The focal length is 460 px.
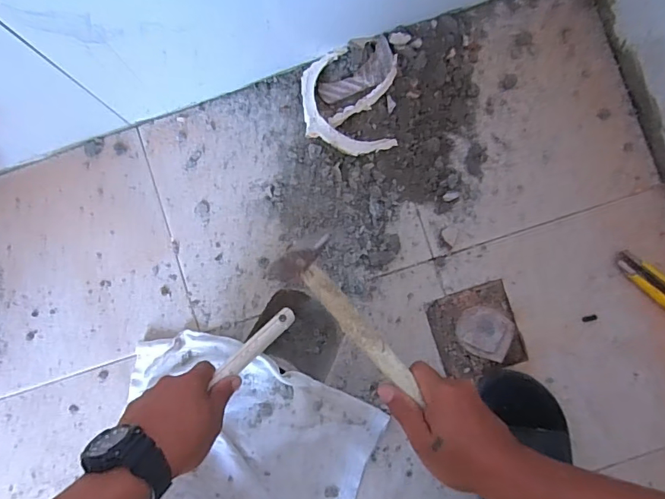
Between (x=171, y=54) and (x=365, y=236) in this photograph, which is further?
(x=365, y=236)

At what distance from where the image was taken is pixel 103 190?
564 millimetres

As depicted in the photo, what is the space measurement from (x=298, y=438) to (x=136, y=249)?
301mm

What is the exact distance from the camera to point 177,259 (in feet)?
1.834

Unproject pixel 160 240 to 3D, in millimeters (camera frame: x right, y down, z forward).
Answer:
(-213, -11, 559)

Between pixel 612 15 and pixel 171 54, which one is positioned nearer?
pixel 171 54

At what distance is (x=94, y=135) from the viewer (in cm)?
55.3

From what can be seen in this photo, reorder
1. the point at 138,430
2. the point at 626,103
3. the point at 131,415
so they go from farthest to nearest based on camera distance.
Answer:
the point at 626,103 > the point at 131,415 > the point at 138,430

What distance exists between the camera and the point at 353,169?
1.853 feet

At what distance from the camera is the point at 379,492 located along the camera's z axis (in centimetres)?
54.7

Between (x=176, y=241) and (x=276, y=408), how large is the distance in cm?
23.8

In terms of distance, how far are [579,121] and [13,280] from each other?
740mm

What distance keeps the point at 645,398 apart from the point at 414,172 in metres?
0.391

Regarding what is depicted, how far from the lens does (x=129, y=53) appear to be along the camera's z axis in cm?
42.2

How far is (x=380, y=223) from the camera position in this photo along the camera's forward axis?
0.566 meters

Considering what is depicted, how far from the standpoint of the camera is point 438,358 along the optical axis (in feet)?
1.834

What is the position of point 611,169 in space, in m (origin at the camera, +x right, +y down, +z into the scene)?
(0.353, -0.102, 0.589)

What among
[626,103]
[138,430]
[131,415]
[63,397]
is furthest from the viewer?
[626,103]

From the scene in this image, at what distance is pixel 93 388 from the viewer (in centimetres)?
54.8

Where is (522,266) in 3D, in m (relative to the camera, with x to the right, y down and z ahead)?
(0.234, 0.021, 0.570)

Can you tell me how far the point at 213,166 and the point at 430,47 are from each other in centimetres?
31.0

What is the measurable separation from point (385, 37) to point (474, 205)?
9.28 inches
